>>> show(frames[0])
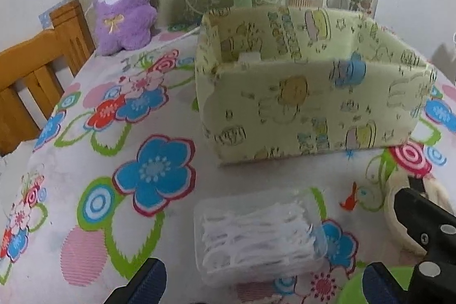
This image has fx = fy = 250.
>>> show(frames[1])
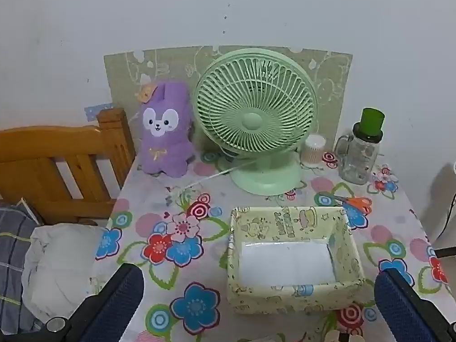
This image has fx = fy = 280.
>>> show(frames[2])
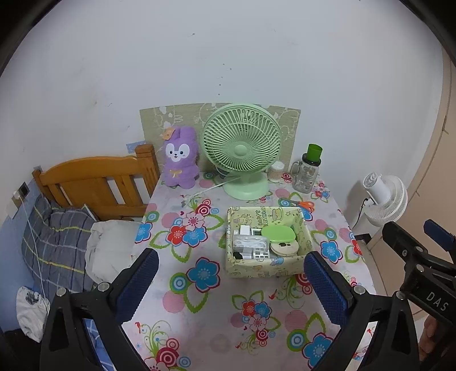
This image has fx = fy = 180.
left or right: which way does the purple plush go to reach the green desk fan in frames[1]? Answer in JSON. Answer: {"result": "right"}
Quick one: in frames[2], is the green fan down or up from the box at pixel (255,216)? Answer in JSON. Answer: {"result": "up"}
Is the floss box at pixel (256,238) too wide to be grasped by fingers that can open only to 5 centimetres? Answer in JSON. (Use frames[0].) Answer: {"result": true}
